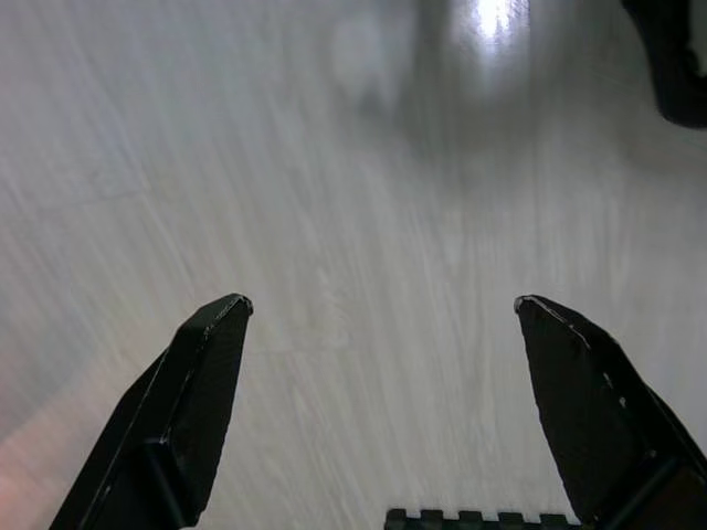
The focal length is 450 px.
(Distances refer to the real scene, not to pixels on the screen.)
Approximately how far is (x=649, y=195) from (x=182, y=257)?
45.5 cm

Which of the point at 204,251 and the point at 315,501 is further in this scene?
the point at 315,501

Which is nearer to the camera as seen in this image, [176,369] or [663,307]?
[176,369]

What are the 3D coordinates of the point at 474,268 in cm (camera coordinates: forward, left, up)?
(43.7, -11.4, -0.6)

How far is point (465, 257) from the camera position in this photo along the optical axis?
434mm

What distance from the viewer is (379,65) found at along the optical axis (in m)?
0.372

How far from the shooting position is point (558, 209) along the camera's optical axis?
395 mm

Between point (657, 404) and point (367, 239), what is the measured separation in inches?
15.10

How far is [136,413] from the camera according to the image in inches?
2.80

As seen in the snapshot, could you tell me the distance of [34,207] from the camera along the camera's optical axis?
51.7 centimetres

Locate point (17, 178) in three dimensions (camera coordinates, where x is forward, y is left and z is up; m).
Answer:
(0.506, 0.381, 0.095)

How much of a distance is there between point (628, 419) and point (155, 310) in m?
0.554

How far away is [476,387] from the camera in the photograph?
19.88 inches

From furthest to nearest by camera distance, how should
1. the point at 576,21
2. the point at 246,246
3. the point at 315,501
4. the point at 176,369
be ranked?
the point at 315,501 → the point at 246,246 → the point at 576,21 → the point at 176,369

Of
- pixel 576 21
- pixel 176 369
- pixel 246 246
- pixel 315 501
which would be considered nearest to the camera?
pixel 176 369

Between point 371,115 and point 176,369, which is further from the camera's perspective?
point 371,115

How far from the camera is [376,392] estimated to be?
1.775 feet

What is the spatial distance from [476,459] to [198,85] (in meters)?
0.527

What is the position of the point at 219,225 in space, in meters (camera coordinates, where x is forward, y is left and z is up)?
(0.471, 0.143, 0.038)

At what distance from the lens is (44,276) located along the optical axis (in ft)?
1.853

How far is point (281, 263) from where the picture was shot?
47.7 centimetres

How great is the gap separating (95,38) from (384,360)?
424 millimetres

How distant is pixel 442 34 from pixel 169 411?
0.361m
